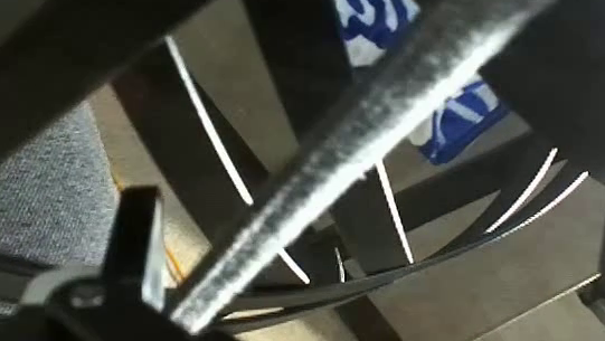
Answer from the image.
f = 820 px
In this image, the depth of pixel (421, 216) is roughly 0.55 meters.
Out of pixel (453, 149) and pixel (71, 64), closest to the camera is pixel (71, 64).
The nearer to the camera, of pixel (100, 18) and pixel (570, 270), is pixel (100, 18).
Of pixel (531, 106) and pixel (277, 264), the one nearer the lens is pixel (531, 106).
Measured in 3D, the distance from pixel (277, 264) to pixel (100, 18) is 0.14 meters.
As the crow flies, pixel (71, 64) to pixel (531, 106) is 0.12 meters.
